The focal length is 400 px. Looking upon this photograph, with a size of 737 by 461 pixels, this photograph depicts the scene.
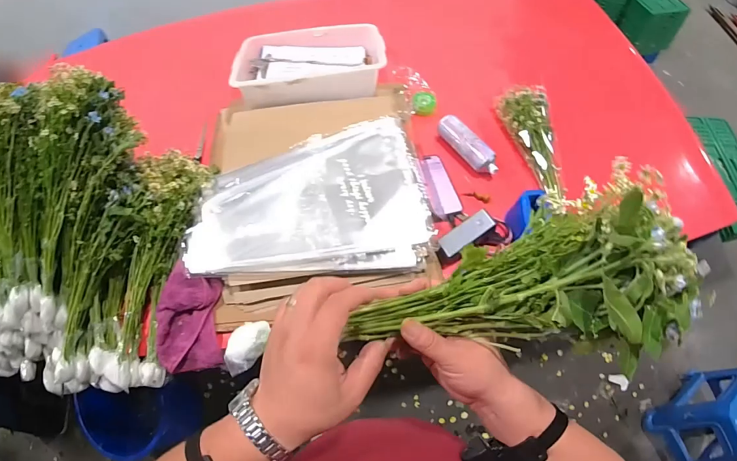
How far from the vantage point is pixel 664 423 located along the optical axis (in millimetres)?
1231

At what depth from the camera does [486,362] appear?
351 mm

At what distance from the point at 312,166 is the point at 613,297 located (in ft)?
2.256

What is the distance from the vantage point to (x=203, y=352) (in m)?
0.776

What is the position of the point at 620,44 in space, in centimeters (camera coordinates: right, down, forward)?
(111.0, -82.7, 139.7)

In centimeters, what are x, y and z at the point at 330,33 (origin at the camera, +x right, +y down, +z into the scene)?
(-12.9, -59.6, 112.2)

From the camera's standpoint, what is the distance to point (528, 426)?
0.344m

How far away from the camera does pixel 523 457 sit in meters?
0.346

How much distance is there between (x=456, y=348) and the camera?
353 millimetres

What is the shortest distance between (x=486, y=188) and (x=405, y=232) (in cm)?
28.0

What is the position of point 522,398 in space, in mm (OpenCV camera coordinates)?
(146, 167, 349)

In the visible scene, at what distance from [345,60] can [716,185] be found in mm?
1497

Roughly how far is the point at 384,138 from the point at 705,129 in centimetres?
167.5

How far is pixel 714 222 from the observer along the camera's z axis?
3.970ft

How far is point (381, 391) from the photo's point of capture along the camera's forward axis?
148.0cm

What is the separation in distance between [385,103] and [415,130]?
0.109m

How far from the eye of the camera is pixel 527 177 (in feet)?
3.155

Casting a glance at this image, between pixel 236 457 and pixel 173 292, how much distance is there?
0.580 m
